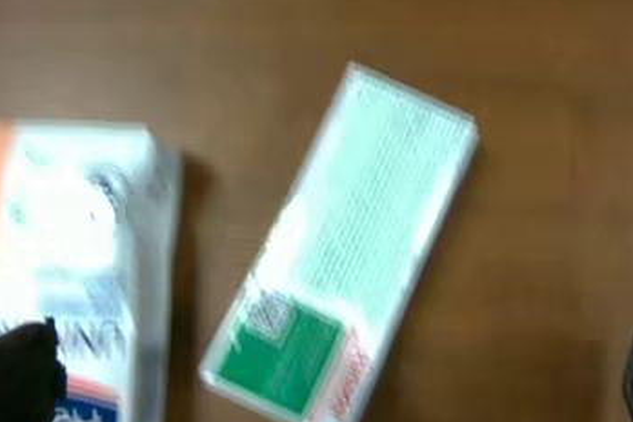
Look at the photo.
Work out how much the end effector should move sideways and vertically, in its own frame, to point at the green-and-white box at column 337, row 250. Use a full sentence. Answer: In the gripper's own frame, pointing the fingers straight at the green-and-white box at column 337, row 250 calls for a shift of 0.1 inches left and 1.9 inches down.
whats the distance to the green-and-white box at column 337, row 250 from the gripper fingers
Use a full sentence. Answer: From the end effector fingertips to the green-and-white box it is 4.2 inches.
